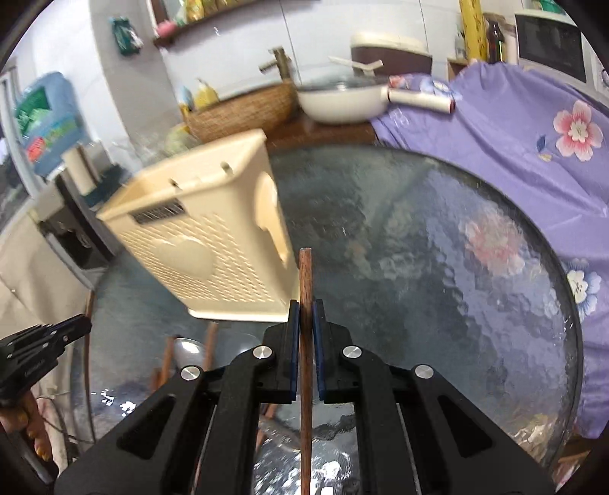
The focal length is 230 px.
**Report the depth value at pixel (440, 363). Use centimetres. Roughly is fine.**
15 centimetres

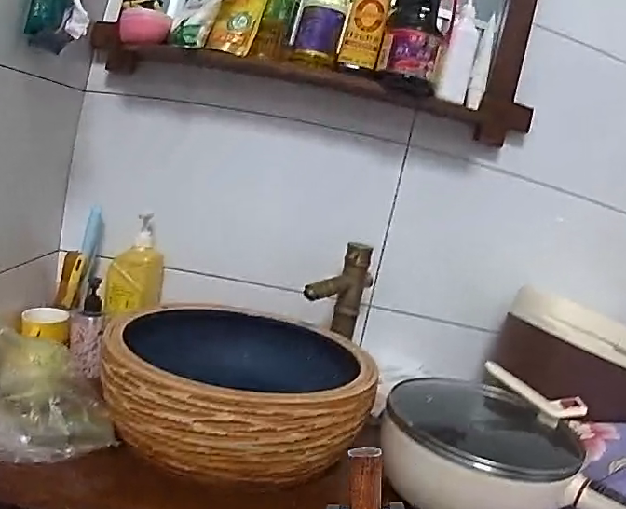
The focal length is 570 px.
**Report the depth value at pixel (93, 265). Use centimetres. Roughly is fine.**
97 centimetres

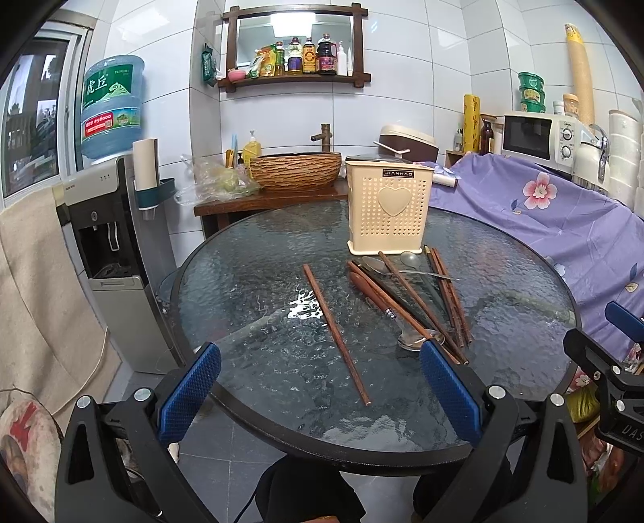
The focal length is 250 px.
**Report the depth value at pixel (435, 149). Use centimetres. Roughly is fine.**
102 centimetres

